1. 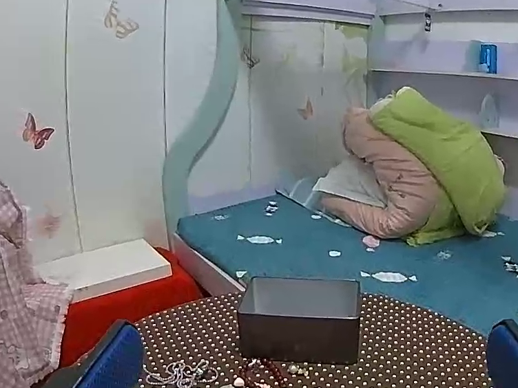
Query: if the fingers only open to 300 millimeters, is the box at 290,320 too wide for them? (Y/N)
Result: N.
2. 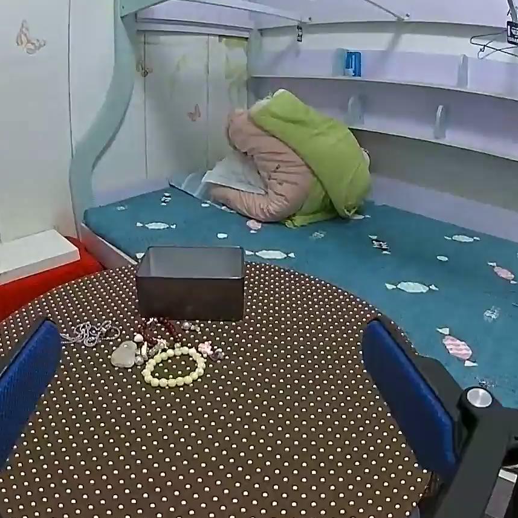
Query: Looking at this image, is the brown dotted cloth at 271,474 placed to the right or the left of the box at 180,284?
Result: Right.
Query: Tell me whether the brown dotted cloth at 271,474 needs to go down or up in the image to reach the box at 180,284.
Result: Up.
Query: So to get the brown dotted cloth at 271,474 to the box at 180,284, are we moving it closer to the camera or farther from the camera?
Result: Farther.
